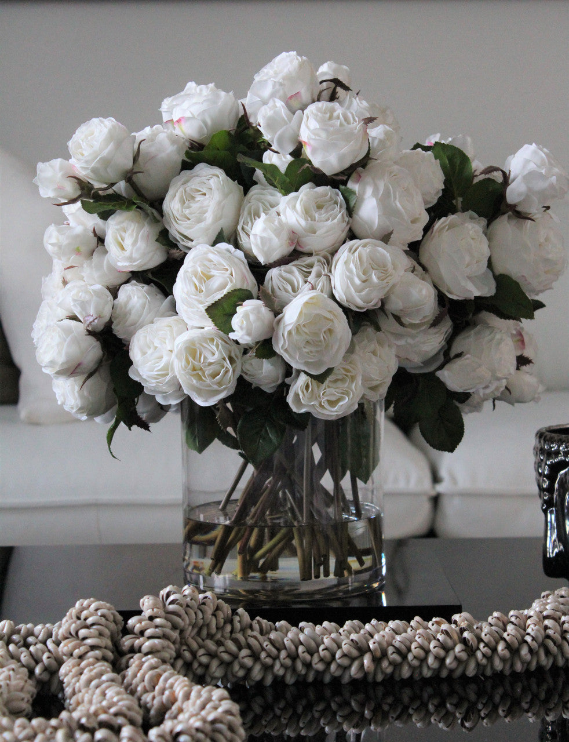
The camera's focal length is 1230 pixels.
[request] If I'm looking through this camera, how far away is point (160, 177)? Report lengths in millimetres.
[reply] 1049 mm
[request] Give the depth of the clear glass cylinder vase at (288, 513) relative to the camera. Report lengths in millimetres.
[reply] 1090 mm
[request] Estimate depth: the green leaf at (454, 167). Report lengths in millimetres.
[reply] 1051 mm
[request] what is distance of the white rose at (458, 256) to the camera
Report lengths in millimetres.
[reply] 1006 mm
